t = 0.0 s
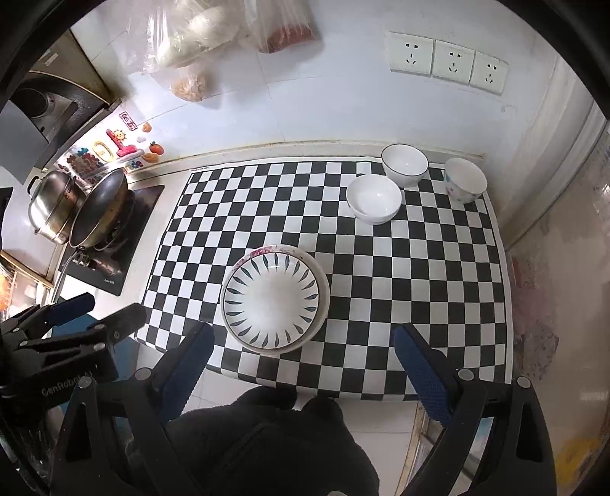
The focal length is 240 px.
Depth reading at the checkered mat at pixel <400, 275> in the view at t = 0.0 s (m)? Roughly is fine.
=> 0.45 m
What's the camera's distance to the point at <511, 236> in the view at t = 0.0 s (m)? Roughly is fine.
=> 0.48 m
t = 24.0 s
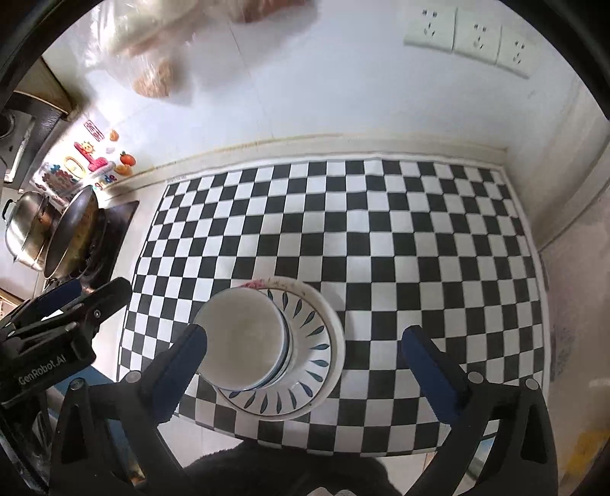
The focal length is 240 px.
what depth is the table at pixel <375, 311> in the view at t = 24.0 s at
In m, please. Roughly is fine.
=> 0.33 m
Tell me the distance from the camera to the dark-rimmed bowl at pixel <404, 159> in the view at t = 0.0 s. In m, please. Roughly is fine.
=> 0.55 m
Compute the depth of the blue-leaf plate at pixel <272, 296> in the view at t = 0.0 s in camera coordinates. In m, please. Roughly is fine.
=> 0.45 m
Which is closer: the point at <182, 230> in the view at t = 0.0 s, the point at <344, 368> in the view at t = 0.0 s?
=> the point at <344, 368> in the view at t = 0.0 s
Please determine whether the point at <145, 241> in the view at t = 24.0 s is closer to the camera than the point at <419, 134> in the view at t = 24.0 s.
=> no
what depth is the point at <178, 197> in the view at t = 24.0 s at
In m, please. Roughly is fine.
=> 0.52 m
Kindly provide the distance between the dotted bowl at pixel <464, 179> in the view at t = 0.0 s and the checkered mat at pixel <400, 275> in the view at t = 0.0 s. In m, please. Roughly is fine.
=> 0.32 m
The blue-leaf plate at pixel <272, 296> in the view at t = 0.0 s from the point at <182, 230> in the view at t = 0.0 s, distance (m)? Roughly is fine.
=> 0.35 m
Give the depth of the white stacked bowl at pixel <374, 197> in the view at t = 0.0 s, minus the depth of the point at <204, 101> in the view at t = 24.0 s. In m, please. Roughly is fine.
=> 0.14 m
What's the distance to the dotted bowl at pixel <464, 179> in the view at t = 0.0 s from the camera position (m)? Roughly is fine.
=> 0.48 m
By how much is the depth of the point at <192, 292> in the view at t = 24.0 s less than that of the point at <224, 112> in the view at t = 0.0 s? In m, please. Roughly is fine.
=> 0.10 m
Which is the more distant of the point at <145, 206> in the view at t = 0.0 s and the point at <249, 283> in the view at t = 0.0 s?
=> the point at <145, 206> in the view at t = 0.0 s
